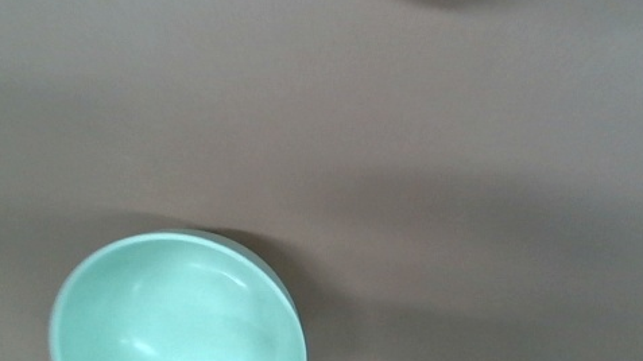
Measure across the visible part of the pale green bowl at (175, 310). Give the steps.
Physical size ~ 13.4 cm
Edges: (50, 347), (305, 347)
Apparent size = 305 - 50 = 255 px
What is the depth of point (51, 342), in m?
0.273
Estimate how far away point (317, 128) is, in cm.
29.2
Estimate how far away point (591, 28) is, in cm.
27.1
